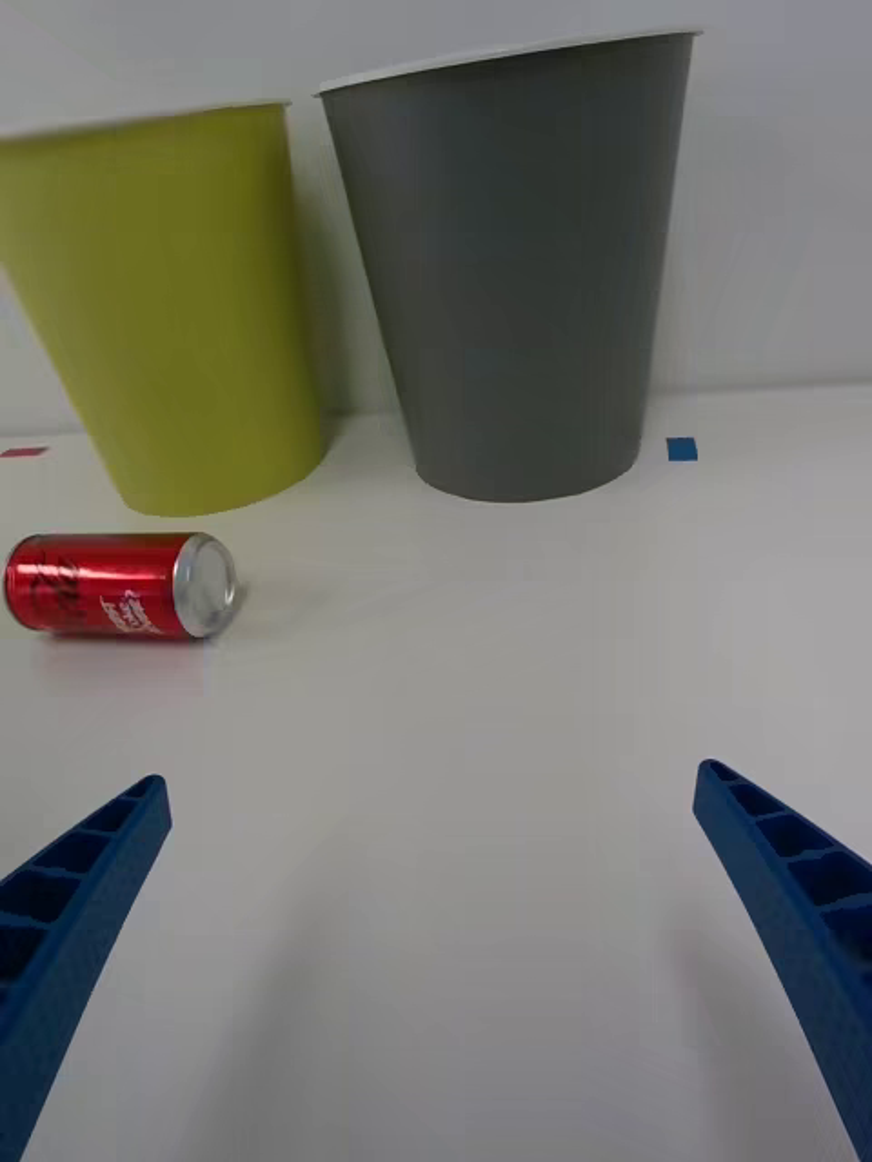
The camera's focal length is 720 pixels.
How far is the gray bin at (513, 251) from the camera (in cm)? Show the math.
Physical size ≈ 22.7 cm
Edge pixels: (506, 54), (569, 493)
Size in pixels = √((569 − 506)² + (493 − 54)²) = 443 px
Distance from the camera = focal length × physical size / size in pixels = 720 × 22.7 / 443 = 36.9 cm
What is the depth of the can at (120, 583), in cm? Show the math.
Physical size ≈ 4.8 cm
Edge pixels: (120, 536), (120, 634)
Size in pixels = 634 − 536 = 98 px
Distance from the camera = focal length × physical size / size in pixels = 720 × 4.8 / 98 = 35.3 cm
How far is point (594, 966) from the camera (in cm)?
20.3
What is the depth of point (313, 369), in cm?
50.9
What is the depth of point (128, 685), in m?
0.34
